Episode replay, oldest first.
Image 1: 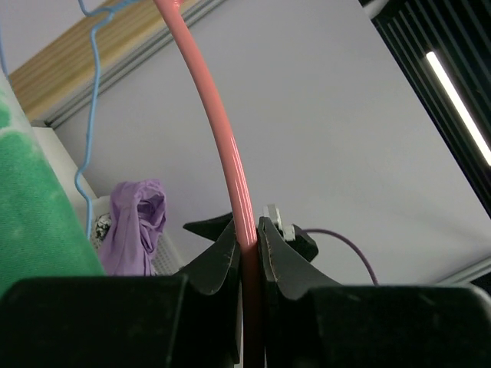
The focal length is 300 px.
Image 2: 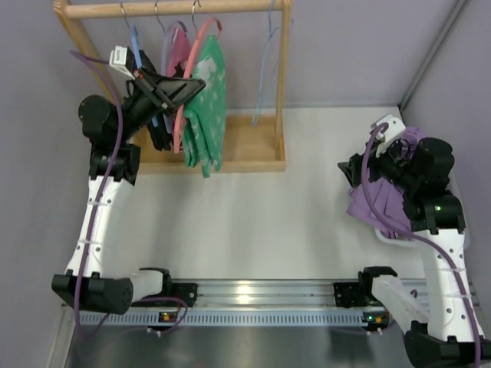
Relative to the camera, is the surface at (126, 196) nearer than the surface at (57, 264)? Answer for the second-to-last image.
no

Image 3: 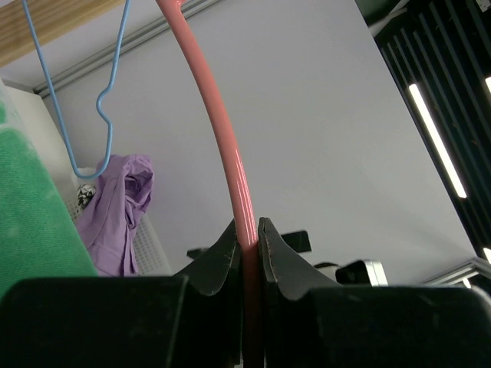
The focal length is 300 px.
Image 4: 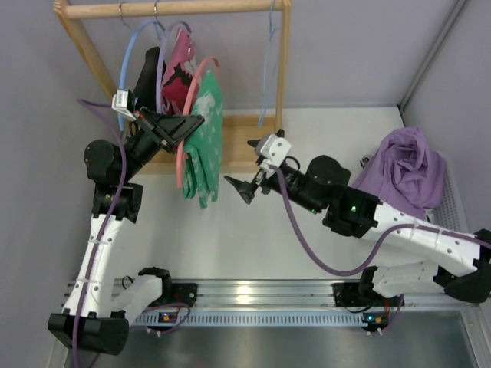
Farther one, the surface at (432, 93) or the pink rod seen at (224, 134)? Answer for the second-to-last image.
surface at (432, 93)

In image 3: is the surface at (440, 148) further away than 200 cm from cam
yes

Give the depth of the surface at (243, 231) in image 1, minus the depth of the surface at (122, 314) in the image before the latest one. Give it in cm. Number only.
7.7

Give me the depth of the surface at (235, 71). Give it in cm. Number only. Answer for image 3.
86.3

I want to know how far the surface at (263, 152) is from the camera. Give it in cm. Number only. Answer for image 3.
87.8

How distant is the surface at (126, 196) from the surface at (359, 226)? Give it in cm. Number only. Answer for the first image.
63.6

